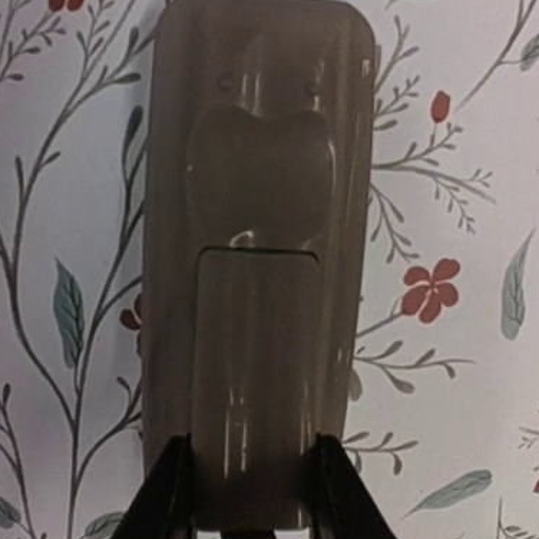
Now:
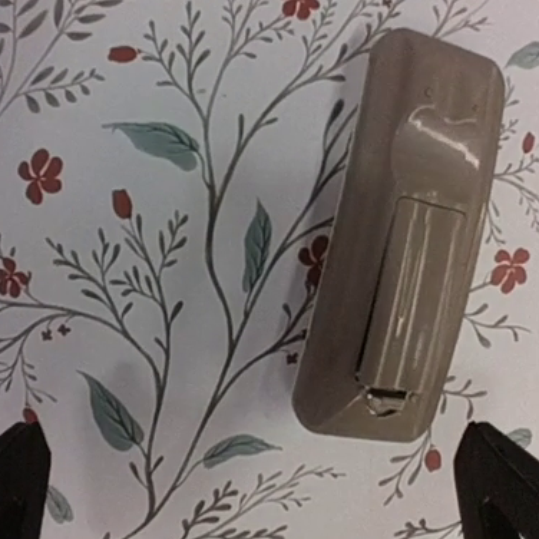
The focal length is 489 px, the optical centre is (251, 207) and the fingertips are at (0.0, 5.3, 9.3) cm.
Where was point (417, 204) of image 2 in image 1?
[233, 254]
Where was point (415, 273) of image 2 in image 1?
[239, 353]
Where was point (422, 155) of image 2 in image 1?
[232, 179]
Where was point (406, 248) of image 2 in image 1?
[222, 322]
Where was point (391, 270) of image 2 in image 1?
[204, 356]
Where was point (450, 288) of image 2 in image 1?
[309, 360]
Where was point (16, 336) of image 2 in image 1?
out of view
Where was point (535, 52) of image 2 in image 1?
out of view
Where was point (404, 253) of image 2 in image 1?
[221, 328]
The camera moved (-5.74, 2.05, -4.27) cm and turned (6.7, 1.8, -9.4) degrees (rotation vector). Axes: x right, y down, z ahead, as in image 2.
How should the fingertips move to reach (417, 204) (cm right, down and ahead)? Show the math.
Match in image 1: (233, 254)
Lens distortion: small
Without the rotation = (233, 254) rotated by (-6.7, -1.8, 9.4) degrees = (205, 308)
Shift in x = 205 - 417 = -212 px
Pixels from centre = 205 - 251 = -46 px
Depth = (focal length * move right - pixels from centre * move ahead) / shift = (489 * (-5.74) - (-46) * (-4.27)) / (-212) = (-2806.86 - 196.42) / (-212) = -3003.28 / (-212) = 14.2 cm
Right of the camera: about 5.0 cm
Down from the camera: about -0.1 cm
Offset = (right, down, depth) - fingertips = (5.0, -0.1, 14.2) - (0.0, 5.3, 9.3) = (5.0, -5.4, 4.9) cm
Between the fingers? no
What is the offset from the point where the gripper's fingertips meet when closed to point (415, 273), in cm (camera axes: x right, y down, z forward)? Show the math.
Match in image 1: (239, 353)
Lens distortion: small
Without the rotation = (239, 353) rotated by (-6.7, -1.8, 9.4) degrees = (193, 412)
Shift in x = 193 - 415 = -222 px
Pixels from centre = 193 - 251 = -58 px
Depth = (focal length * move right - pixels from centre * move ahead) / shift = (489 * (-5.74) - (-58) * (-4.27)) / (-222) = (-2806.86 - 247.66) / (-222) = -3054.52 / (-222) = 13.8 cm
Right of the camera: about 4.8 cm
Down from the camera: about 1.9 cm
Offset = (right, down, depth) - fingertips = (4.8, 1.9, 13.8) - (0.0, 5.3, 9.3) = (4.8, -3.4, 4.5) cm
Between the fingers? no
